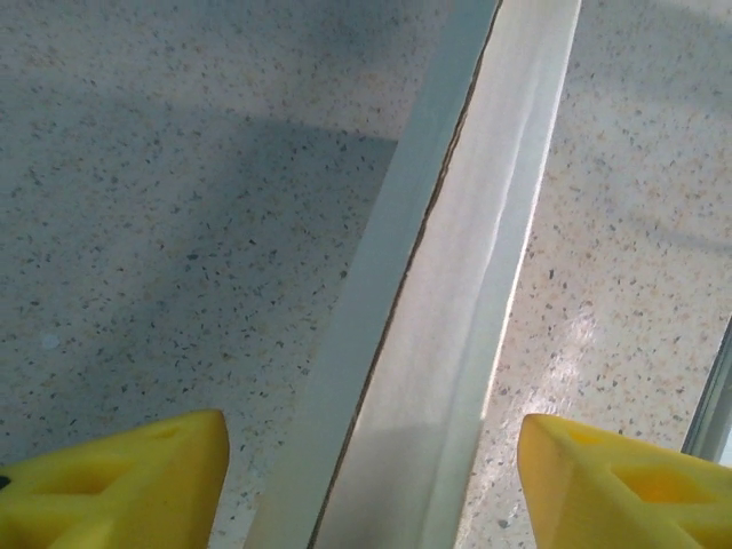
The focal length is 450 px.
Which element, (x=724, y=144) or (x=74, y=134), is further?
(x=724, y=144)

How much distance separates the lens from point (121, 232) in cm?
21.7

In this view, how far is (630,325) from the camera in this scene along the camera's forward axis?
0.767 feet

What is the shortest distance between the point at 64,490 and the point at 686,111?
350 mm

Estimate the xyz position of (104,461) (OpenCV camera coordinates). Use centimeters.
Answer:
(-4.2, 3.0, 7.1)

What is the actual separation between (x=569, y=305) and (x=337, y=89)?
0.173 metres

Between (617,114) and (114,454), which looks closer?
(114,454)

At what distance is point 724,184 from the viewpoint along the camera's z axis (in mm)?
264

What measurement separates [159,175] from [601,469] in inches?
8.97

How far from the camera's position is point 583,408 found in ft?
0.719

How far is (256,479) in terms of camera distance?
0.195 meters

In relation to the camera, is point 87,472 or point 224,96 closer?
point 87,472

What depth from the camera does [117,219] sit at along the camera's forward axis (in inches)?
8.60

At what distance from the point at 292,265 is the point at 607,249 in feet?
0.564

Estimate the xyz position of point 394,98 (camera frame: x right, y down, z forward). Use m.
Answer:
(0.016, -0.100, 0.254)

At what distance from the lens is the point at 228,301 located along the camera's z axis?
21.4 centimetres

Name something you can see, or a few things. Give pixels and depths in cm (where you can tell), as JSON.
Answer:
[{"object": "speckled tabletop", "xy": [172, 229], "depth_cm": 22.0}, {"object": "long white folded paper box", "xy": [458, 286]}]

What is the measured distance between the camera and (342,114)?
0.813 ft
